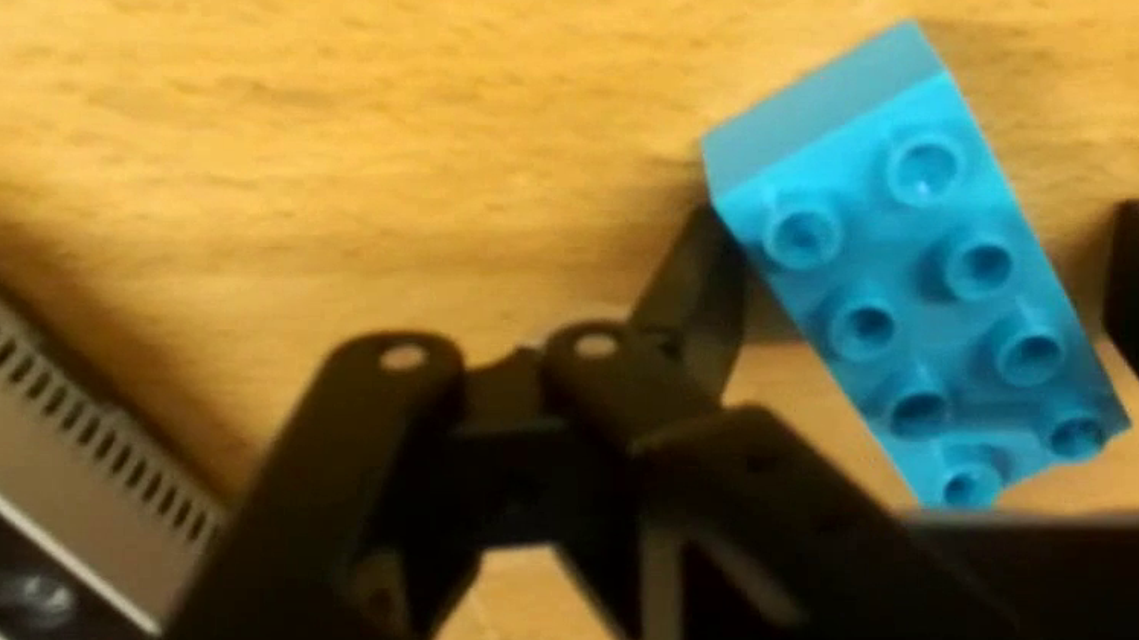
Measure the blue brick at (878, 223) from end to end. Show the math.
Physical size ~ 6.9 cm
Endpoints: (799, 80), (1021, 479)
Apparent size = sqrt((1021 - 799)**2 + (479 - 80)**2) = 457 px
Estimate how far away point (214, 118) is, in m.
0.154
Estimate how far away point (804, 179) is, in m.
0.145
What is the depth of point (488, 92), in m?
0.154
